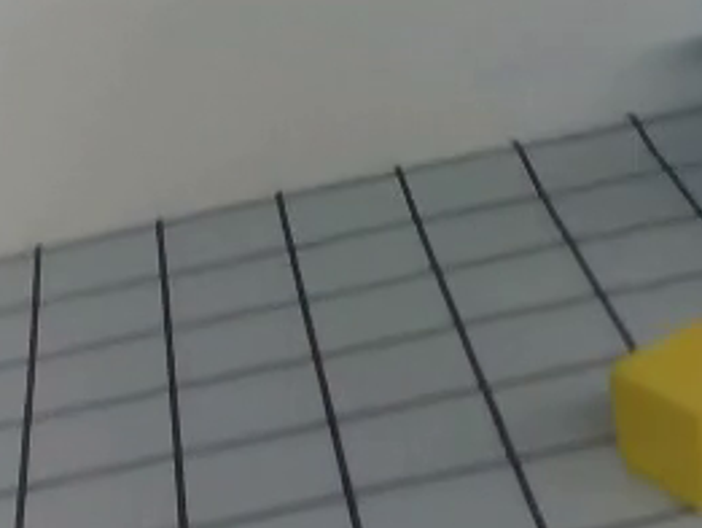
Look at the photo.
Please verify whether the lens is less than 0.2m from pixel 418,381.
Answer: No.
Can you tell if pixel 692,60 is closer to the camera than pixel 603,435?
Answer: No.
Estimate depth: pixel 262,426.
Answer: 0.548m.
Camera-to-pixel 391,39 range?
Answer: 0.655m.
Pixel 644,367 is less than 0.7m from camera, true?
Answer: Yes.
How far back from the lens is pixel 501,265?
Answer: 0.621m.
